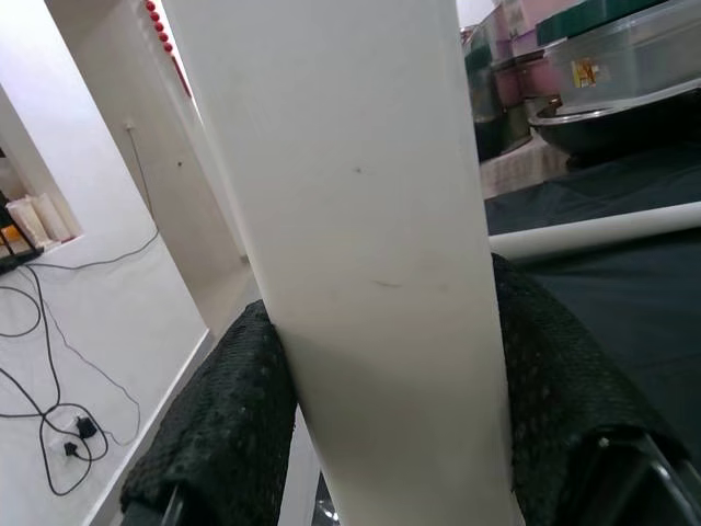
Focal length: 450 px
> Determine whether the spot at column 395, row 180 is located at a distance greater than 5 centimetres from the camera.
yep
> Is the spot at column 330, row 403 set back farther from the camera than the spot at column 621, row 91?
nope
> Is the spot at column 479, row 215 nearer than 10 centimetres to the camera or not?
yep
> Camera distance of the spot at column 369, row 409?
around 7.9 centimetres
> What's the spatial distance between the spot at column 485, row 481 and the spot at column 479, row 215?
around 5.0 centimetres
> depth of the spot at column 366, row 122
around 6.7 centimetres
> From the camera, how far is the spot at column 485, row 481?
around 8.1 centimetres
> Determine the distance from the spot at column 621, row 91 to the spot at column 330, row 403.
around 89.9 centimetres
